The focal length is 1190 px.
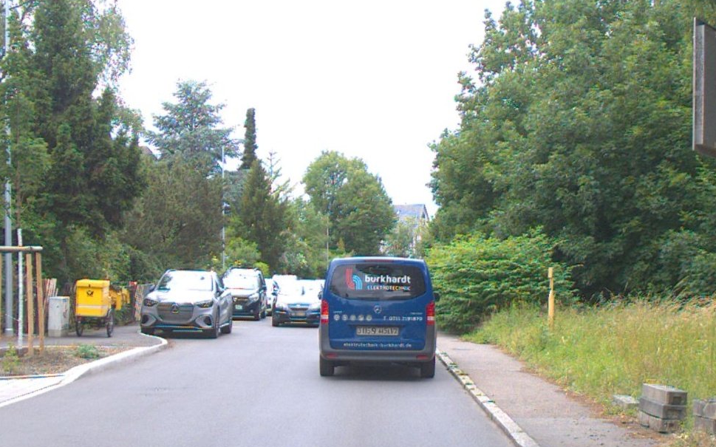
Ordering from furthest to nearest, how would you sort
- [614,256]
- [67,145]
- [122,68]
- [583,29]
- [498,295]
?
[583,29] > [122,68] > [614,256] > [498,295] > [67,145]

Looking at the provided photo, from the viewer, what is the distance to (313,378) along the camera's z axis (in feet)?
61.3

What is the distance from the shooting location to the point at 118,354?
22.5 metres

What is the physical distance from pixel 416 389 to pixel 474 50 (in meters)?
52.6

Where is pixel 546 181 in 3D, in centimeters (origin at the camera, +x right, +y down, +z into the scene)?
(555, -118, 3510)

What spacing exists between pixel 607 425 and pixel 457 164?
33774 mm

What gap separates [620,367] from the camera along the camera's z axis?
1572cm

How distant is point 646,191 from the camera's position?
32.6 m

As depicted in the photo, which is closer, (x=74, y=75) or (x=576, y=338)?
(x=576, y=338)

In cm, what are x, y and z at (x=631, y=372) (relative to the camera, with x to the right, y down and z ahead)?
(351, 182, 1520)

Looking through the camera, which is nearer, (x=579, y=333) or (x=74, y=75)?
(x=579, y=333)

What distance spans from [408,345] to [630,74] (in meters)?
17.3

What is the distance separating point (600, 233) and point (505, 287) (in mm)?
6071

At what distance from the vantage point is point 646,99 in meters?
36.0

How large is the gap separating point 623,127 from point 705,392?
2258 cm

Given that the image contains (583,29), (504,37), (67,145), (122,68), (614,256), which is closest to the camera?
(67,145)

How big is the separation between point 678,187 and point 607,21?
869 centimetres

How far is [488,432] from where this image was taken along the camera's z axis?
1227 centimetres

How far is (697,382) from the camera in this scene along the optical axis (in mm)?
13333

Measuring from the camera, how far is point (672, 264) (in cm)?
3208

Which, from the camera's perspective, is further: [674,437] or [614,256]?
[614,256]

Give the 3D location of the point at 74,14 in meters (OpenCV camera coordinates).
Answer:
(-7.31, -5.15, 31.23)

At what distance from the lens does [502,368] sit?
20.4 metres
